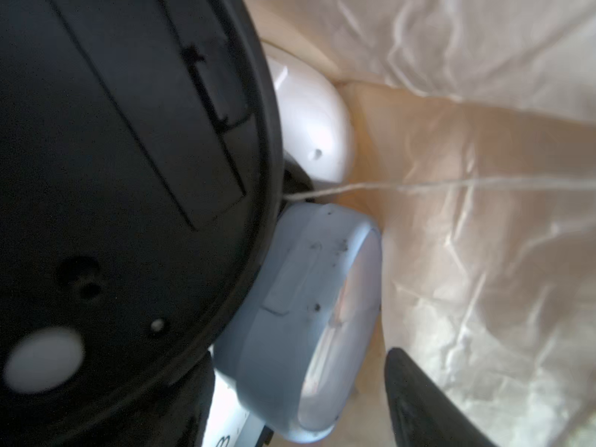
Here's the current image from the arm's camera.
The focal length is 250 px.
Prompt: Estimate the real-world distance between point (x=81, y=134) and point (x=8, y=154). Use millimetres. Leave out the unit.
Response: 11

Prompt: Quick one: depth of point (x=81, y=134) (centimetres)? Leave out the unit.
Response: 5.0

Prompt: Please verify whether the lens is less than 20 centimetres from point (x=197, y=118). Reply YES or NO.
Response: YES

